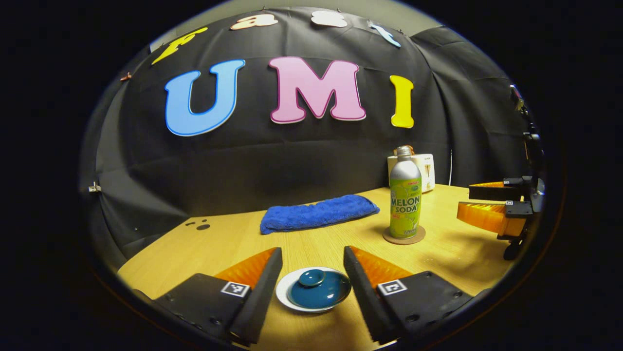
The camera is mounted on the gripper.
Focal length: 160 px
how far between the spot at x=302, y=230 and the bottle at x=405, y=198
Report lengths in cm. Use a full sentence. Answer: Taking depth into account, the spot at x=302, y=230 and the bottle at x=405, y=198 are 27.0 centimeters apart.
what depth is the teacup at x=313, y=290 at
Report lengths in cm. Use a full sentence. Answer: The teacup at x=313, y=290 has a depth from the camera of 9.2 centimeters.
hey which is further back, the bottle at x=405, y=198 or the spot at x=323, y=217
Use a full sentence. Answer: Between the bottle at x=405, y=198 and the spot at x=323, y=217, the one lying at greater depth is the spot at x=323, y=217.
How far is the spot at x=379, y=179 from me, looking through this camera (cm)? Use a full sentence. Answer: The distance between the lens and the spot at x=379, y=179 is 70.7 centimeters.
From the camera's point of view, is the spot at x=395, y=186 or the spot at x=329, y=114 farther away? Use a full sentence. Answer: Seen from the camera, of the spot at x=329, y=114 and the spot at x=395, y=186 the further one is the spot at x=329, y=114.
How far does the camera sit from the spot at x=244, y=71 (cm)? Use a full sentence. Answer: Along the camera's viewing axis, the spot at x=244, y=71 is 42.2 centimeters out.
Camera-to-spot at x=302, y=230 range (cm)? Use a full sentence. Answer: The z-distance from the camera to the spot at x=302, y=230 is 39.4 centimeters.
